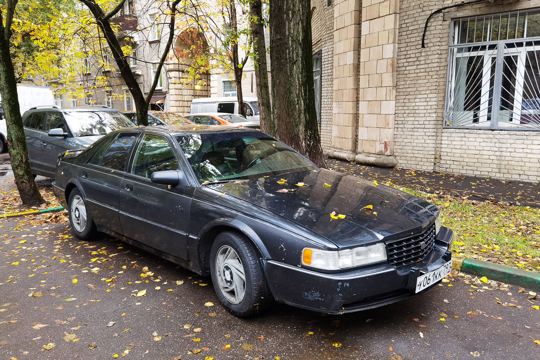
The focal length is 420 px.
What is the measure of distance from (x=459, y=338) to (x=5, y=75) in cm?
775

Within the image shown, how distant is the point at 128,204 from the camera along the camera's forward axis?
4.53 metres

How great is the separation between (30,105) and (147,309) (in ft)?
58.0

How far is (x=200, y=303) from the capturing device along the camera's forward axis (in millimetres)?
3797

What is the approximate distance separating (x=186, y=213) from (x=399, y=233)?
6.10ft

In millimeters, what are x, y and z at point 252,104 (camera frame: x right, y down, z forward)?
(-818, -3582, 19906)

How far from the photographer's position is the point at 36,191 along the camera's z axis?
7672 mm

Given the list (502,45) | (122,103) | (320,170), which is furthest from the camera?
(122,103)

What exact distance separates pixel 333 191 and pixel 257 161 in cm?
92

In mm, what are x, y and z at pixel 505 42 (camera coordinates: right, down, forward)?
(5101, -2967, 9125)

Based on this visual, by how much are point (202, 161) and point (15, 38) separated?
16.5 meters

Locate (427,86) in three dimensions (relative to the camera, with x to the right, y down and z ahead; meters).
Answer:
(3.79, -2.25, 10.13)

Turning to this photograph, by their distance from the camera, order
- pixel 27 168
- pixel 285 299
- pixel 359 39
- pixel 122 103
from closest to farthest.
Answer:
pixel 285 299, pixel 27 168, pixel 359 39, pixel 122 103

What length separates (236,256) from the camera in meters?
3.45

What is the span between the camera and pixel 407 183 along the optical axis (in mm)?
9023

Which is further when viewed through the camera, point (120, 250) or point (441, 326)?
point (120, 250)

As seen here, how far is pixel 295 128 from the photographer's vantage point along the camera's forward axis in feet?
23.8

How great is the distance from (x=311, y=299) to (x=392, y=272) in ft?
2.01

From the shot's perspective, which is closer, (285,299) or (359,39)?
(285,299)

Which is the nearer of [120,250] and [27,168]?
[120,250]

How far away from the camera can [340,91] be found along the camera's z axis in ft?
39.7

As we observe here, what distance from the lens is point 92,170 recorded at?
5.23m

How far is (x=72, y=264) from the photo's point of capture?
190 inches
